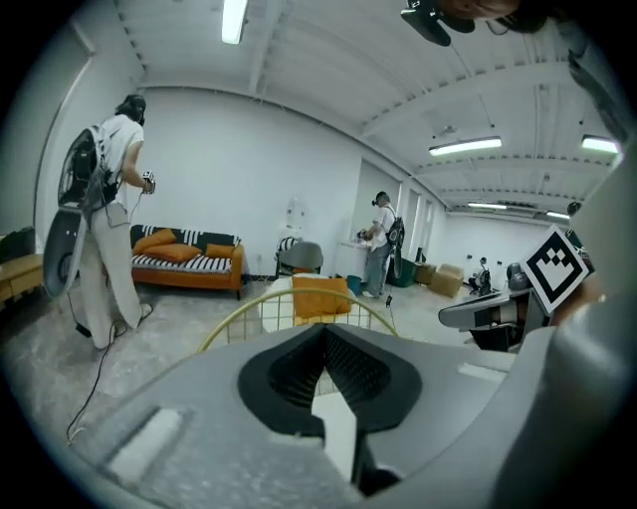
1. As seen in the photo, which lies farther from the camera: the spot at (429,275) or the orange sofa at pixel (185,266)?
The spot at (429,275)
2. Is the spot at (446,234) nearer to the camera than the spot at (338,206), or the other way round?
The spot at (338,206)
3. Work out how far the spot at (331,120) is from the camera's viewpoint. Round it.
2.0 meters
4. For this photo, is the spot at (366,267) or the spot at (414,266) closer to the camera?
The spot at (366,267)
